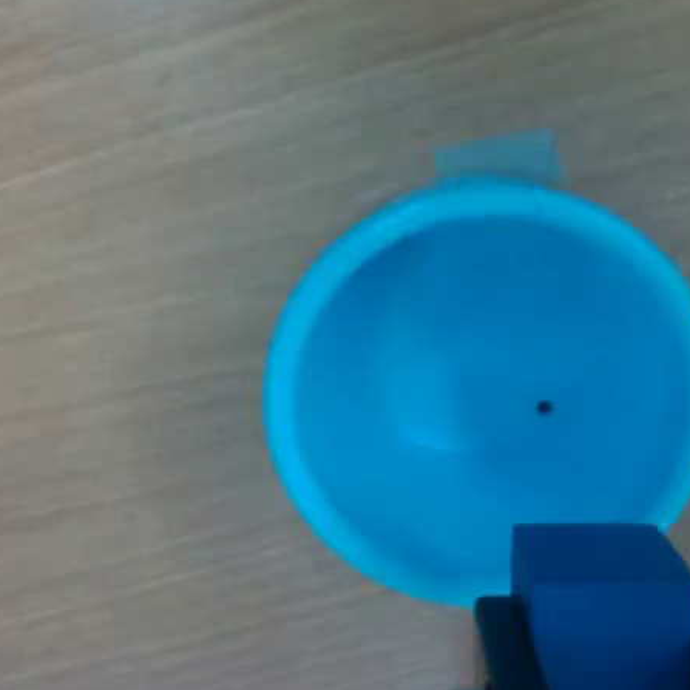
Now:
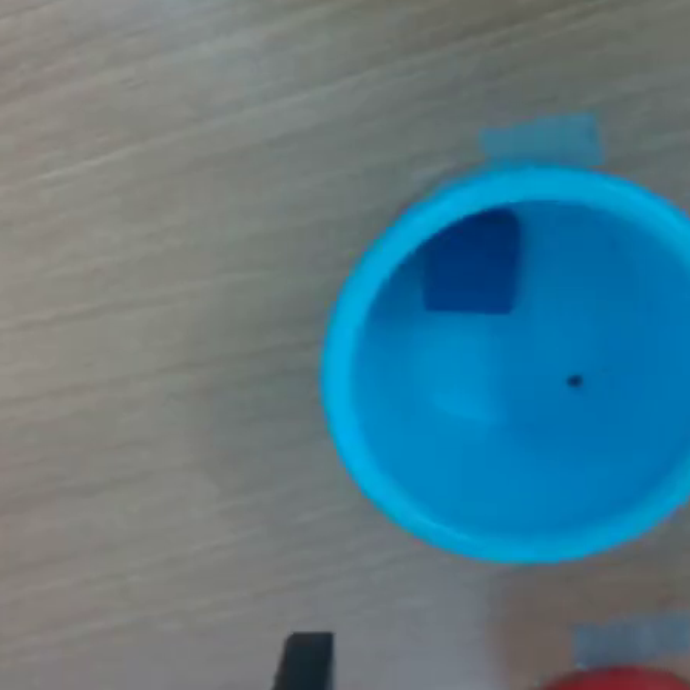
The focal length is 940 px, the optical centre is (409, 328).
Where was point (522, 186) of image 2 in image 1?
[469, 199]
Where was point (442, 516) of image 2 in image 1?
[390, 552]
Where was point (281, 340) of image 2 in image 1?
[230, 365]
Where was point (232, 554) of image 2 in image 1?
[179, 592]
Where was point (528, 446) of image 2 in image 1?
[488, 477]
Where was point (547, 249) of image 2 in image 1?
[507, 270]
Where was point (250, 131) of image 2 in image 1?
[196, 146]
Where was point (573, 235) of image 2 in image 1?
[534, 255]
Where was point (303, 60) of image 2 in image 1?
[251, 72]
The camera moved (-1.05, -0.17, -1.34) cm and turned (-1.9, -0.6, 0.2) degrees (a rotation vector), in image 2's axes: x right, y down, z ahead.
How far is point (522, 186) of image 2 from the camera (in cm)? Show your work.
Same point in image 1: (469, 199)
Lens distortion: small
With the camera's turn undone = (469, 199) rotated by (1.9, 0.6, -0.2) degrees = (479, 167)
Parallax in x = 479 - 522 = -43 px
Pixels from centre = 479 - 409 = 70 px
Depth = (focal length * move right - pixels from centre * move ahead) / parallax = (940 * (-1.05) - 70 * (-1.34)) / (-43) = (-987 - (-93.8)) / (-43) = -893.2 / (-43) = 20.8 cm
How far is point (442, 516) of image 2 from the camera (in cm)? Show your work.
Same point in image 1: (390, 552)
Lens distortion: small
With the camera's turn undone = (390, 552) rotated by (1.9, 0.6, -0.2) degrees = (401, 519)
Parallax in x = 401 - 442 = -41 px
Pixels from centre = 401 - 409 = -8 px
Depth = (focal length * move right - pixels from centre * move ahead) / parallax = (940 * (-1.05) - (-8) * (-1.34)) / (-41) = (-987 - 10.72) / (-41) = -997.72 / (-41) = 24.3 cm
